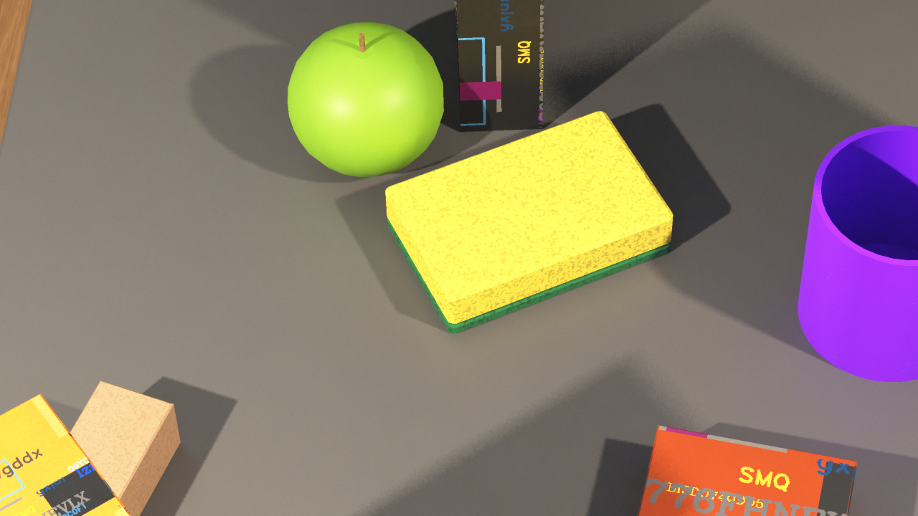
How far does the sponge at (528,221) lie from the point of view of this shot?

1.170 m

how far away is the point at (83,325) from the camera in this shot

1.171 m

Let me know the depth of the point at (210,115).

1.247 m

Find the distance between the sponge at (528,221) and the point at (658,329).

0.075 m

Looking at this photo, what's the depth of the point at (498,241)?

1.163 m

What's the spatial distance between the point at (83,325) and the point at (512,60)?

0.227 m

Quick check: how far is the point at (498,241) from the point at (210,115)?

0.170 m

